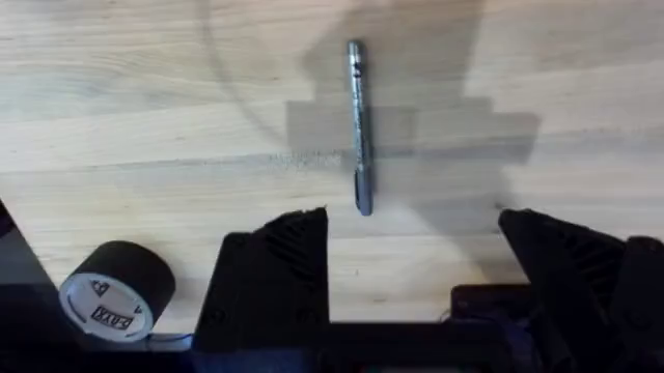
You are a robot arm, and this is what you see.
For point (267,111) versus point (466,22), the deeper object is point (267,111).
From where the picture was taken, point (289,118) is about 11.8 inches away.
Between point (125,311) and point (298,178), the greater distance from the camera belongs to point (125,311).
